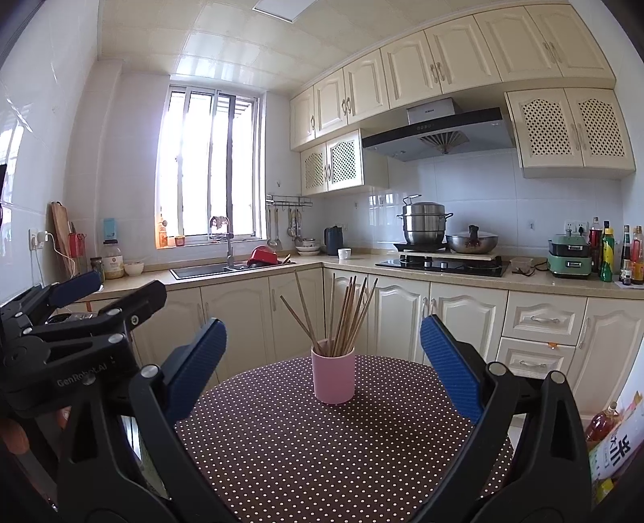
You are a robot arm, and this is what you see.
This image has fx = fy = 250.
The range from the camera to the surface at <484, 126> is 931 millimetres.
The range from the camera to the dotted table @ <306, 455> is 269 millimetres.
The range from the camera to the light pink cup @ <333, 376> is 393 millimetres.
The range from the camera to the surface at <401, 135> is 1249 millimetres.
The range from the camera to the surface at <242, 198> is 2020 millimetres.
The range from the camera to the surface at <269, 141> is 2045 millimetres.
